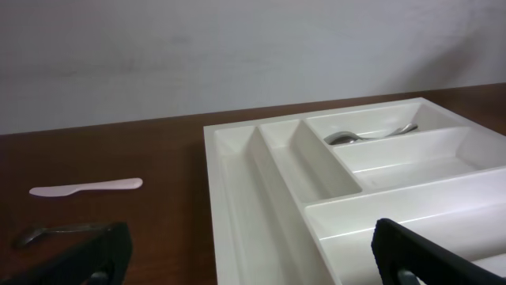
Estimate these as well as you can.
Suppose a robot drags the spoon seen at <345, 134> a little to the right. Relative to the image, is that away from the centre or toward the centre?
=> Away from the centre
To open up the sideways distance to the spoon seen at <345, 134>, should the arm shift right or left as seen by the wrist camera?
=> Left
